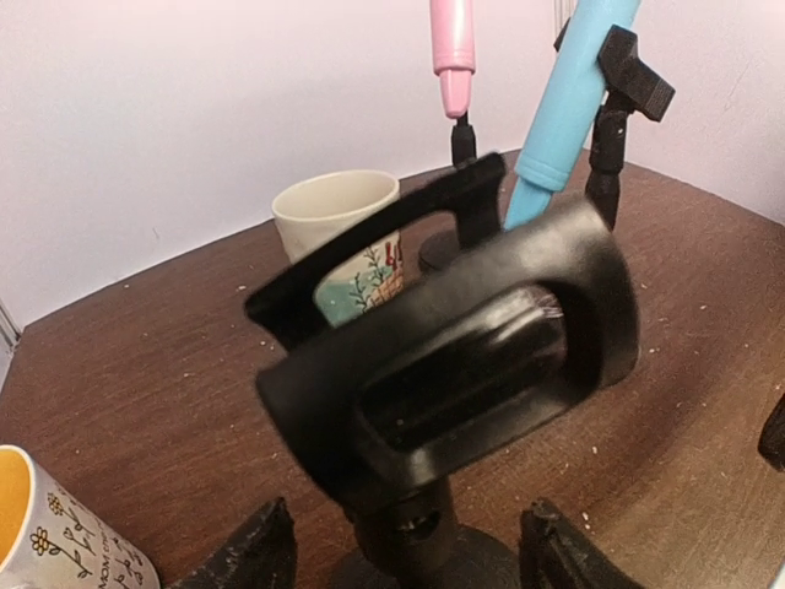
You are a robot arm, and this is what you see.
| the pink microphone seen at 450,17 along-axis offset from fingertips | 25.3 centimetres |
| TCP delta to the blue microphone seen at 573,95 | Right: 8.8 centimetres / up: 11.2 centimetres / forward: 15.6 centimetres |
| the pink microphone seen at 450,17 left or right of hand | Right |
